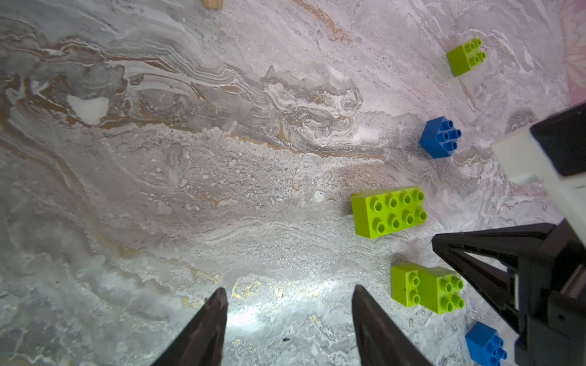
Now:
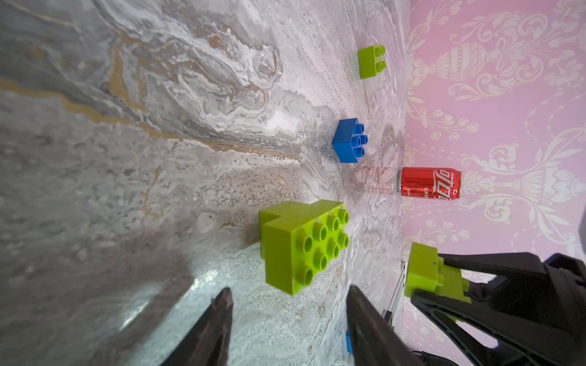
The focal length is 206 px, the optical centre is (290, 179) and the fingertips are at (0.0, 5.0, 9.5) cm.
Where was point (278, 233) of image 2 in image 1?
[358, 200]
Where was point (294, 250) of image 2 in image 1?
[369, 209]
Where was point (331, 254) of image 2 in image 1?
[404, 221]
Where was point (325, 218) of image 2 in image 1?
[398, 194]
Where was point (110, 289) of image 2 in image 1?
[281, 219]
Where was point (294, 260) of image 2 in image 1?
[370, 216]
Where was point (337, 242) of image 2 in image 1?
[413, 214]
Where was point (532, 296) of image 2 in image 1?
out of view
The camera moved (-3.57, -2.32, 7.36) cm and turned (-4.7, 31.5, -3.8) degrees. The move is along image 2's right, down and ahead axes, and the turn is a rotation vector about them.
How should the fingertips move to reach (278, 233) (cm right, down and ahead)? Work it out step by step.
Same point in image 1: (358, 200)
Lens distortion: small
Corrected for the turn = (358, 200) rotated by (4.7, -31.5, 3.8) degrees = (241, 183)
Shift in y = 183 - 233 = -50 px
Pixels from centre = 183 - 179 = 4 px
Depth = (focal length * move down - pixels from centre * move ahead) / shift = (206 * (-2.32) - 4 * 7.36) / (-50) = (-477.92 - 29.44) / (-50) = -507.36 / (-50) = 10.1 cm
Right of the camera = (x - centre x) * depth / focal length = (278 - 290) * 10.1 / 206 = -0.6 cm
Down from the camera = (y - centre y) * depth / focal length = (233 - 179) * 10.1 / 206 = 2.6 cm
From the fingertips = (right, down, depth) - fingertips = (-0.6, 2.6, 10.1) - (0.0, 5.0, 9.5) = (-0.6, -2.4, 0.6) cm
Between the fingers? no
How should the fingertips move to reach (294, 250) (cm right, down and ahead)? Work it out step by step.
Same point in image 1: (369, 209)
Lens distortion: small
Corrected for the turn = (369, 209) rotated by (4.7, -31.5, 3.8) degrees = (250, 192)
Shift in y = 192 - 250 = -58 px
Pixels from centre = 192 - 179 = 13 px
Depth = (focal length * move down - pixels from centre * move ahead) / shift = (206 * (-2.32) - 13 * 7.36) / (-58) = (-477.92 - 95.68) / (-58) = -573.6 / (-58) = 9.9 cm
Right of the camera ≈ 0.2 cm
Down from the camera ≈ 3.2 cm
From the fingertips = (right, down, depth) - fingertips = (0.2, 3.2, 9.9) - (0.0, 5.0, 9.5) = (0.2, -1.8, 0.4) cm
Between the fingers? maybe
